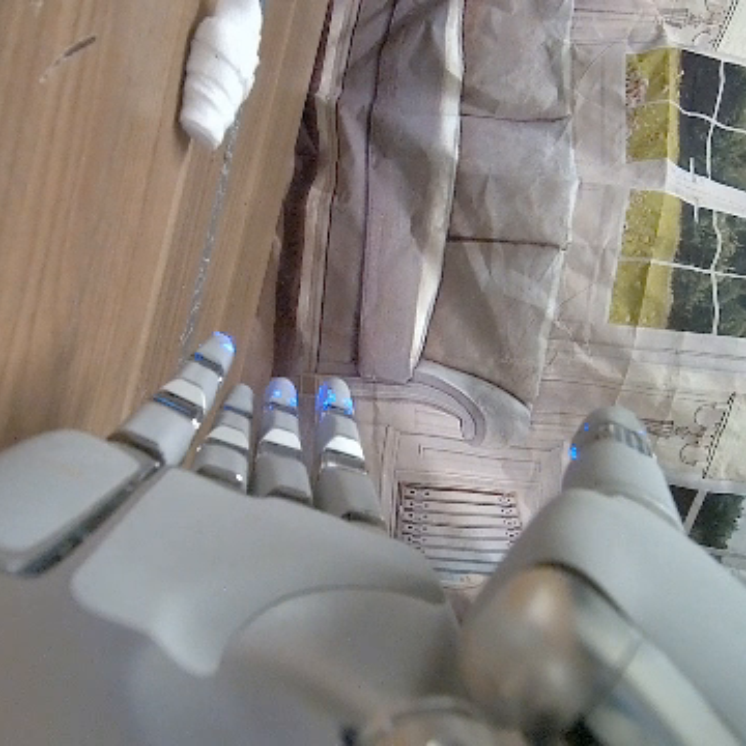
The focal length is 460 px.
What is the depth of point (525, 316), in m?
0.598
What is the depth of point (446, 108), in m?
0.623
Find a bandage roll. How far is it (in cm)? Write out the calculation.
Position in the image: (226, 63)
Edges: (186, 63), (253, 78)
Apparent size = sqrt((253 - 186)**2 + (78 - 63)**2) = 69 px
True size ~ 3.6 cm
Distance from the camera = focal length * true size / apparent size = 460 * 3.6 / 69 = 24.0 cm
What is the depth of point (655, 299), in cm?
56.8
